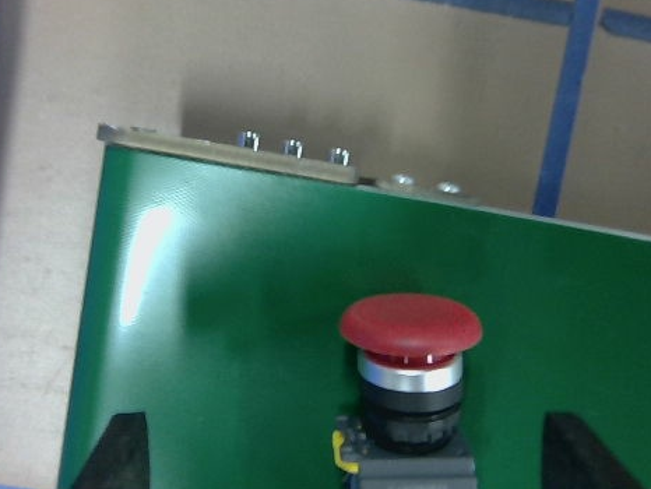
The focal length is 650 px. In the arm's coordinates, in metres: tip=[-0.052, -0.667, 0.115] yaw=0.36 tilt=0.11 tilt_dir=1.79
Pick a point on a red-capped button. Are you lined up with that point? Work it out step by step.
Red-capped button: pixel (410, 338)
Going straight down, the gripper lands at: (339, 374)
Offset right in the picture ≈ 0.020 m
Offset up in the picture ≈ 0.015 m
Picture right, in the arm's axes = (cos(yaw), sin(yaw)) = (cos(0.36), sin(0.36)) = (0.936, 0.352)
Picture up, in the arm's axes = (-sin(yaw), cos(yaw)) = (-0.352, 0.936)
Move = offset right × picture right + offset up × picture up = 0.020 × (0.936, 0.352) + 0.015 × (-0.352, 0.936) = (0.013, 0.021) m
Goal = tip + move = (-0.052, -0.667) + (0.013, 0.021) = (-0.039, -0.646) m
Distance to move = √(0.013² + 0.021²) = 0.025 m
Lined up (within 0.02 m)? 0.025 ≥ 0.02, so no
